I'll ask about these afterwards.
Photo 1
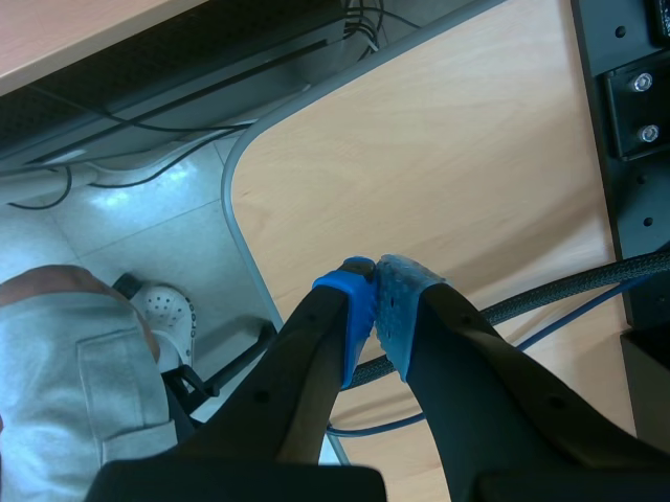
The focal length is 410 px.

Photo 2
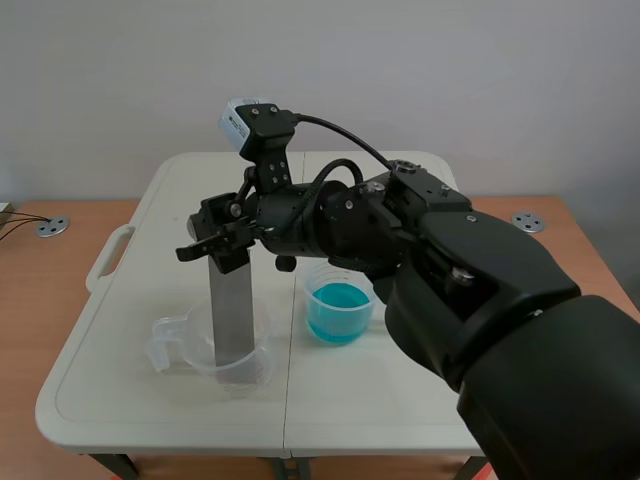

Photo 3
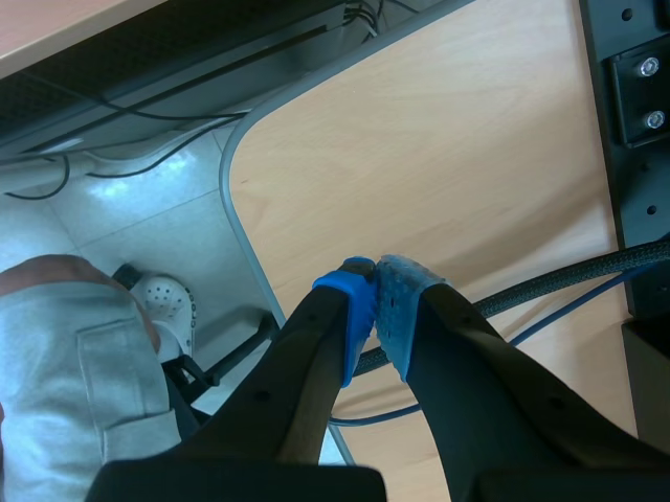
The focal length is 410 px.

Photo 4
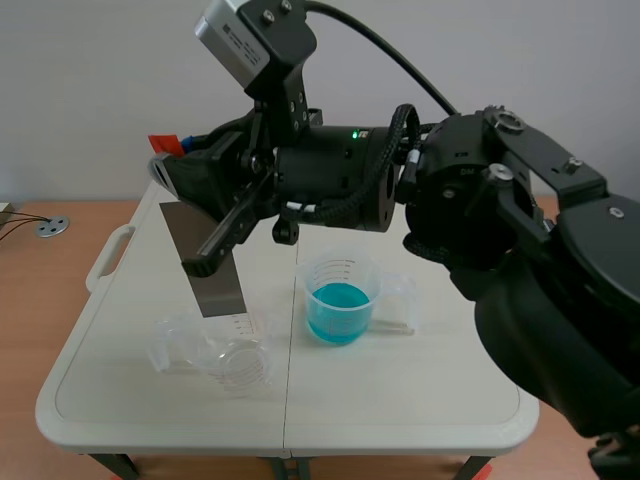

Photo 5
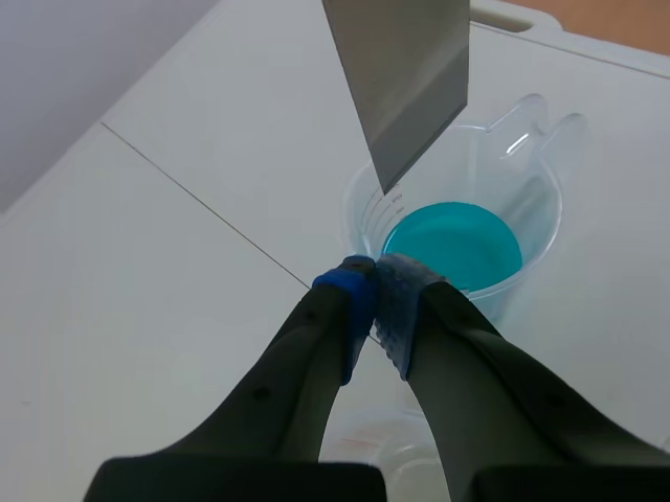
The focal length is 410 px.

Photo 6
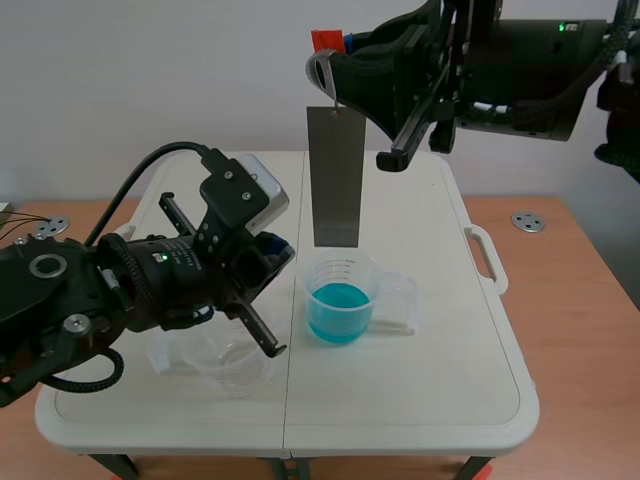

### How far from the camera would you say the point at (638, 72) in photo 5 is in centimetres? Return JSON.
{"value_cm": 28.0}

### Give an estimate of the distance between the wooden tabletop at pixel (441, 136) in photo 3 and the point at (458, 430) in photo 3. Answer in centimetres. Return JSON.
{"value_cm": 20.4}

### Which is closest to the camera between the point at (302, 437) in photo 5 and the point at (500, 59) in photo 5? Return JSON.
{"value": "point at (302, 437) in photo 5"}

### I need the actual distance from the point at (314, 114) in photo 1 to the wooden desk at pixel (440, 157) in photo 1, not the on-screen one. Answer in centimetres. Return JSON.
{"value_cm": 8.3}

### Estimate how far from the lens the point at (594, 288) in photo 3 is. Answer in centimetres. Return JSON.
{"value_cm": 28.2}

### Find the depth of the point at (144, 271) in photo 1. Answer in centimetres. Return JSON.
{"value_cm": 102.9}

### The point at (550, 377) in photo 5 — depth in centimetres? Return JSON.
{"value_cm": 7.3}

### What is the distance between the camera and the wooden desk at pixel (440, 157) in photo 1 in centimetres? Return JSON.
{"value_cm": 25.9}

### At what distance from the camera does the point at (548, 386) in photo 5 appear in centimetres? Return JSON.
{"value_cm": 7.1}

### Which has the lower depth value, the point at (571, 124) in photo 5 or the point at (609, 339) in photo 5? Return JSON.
{"value": "point at (609, 339) in photo 5"}

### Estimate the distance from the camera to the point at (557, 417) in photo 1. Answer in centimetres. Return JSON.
{"value_cm": 6.3}

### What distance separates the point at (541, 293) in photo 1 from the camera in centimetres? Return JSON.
{"value_cm": 25.6}

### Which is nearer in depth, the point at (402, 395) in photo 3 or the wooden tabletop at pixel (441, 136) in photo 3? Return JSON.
{"value": "wooden tabletop at pixel (441, 136) in photo 3"}

